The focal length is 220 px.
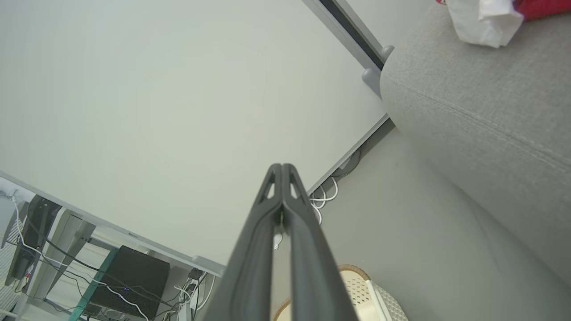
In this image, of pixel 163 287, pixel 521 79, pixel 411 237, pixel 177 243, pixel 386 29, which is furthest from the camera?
pixel 163 287

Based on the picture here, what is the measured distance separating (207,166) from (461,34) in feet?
2.245

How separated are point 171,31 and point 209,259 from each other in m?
0.849

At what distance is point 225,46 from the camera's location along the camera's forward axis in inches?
22.24

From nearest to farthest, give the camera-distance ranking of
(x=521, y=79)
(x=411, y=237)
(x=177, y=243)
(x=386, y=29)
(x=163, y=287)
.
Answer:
(x=521, y=79)
(x=411, y=237)
(x=386, y=29)
(x=177, y=243)
(x=163, y=287)

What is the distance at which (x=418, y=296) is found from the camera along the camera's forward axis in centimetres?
44.2

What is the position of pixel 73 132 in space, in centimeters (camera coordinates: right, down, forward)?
(-61.5, -7.6, 61.5)

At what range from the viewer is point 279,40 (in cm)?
57.5

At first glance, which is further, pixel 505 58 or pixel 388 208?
pixel 388 208

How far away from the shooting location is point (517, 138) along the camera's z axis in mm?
170

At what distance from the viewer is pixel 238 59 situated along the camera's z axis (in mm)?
584

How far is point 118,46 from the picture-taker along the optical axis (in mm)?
532

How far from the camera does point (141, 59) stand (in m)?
0.552

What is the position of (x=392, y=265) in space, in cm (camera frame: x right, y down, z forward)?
(26.1, 25.7, 51.8)

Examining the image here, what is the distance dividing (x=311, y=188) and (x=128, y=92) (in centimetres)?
64.5

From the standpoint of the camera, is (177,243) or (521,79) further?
(177,243)

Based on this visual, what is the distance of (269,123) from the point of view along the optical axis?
0.679 metres

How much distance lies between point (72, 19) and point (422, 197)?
3.170 ft

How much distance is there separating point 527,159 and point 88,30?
816mm

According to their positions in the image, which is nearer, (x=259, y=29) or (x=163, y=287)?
(x=259, y=29)

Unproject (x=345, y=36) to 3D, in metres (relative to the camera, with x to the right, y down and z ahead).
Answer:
(0.168, -0.336, 0.595)

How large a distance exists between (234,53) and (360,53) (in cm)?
35.3

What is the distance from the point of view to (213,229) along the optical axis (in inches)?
33.59
